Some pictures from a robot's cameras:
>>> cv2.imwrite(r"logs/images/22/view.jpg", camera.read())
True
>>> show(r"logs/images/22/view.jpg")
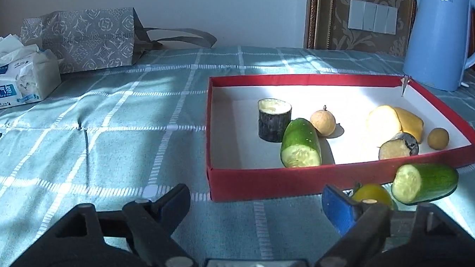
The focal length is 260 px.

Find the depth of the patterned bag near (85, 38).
Roughly 430 mm.

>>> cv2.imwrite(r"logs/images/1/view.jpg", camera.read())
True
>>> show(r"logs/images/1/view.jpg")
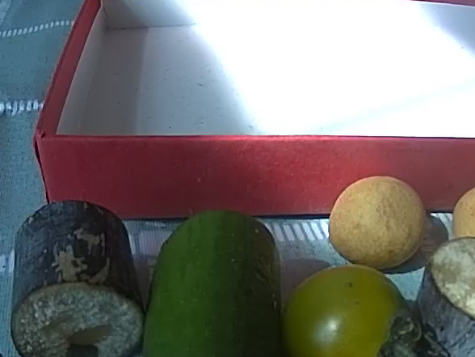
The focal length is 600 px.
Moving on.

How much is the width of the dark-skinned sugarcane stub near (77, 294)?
Roughly 31 mm.

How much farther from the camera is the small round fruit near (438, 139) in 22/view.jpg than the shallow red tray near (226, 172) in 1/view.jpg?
68 mm.

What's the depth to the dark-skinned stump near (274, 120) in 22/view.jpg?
Roughly 256 mm.

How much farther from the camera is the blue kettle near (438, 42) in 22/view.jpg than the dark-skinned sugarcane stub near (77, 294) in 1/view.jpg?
308 mm.

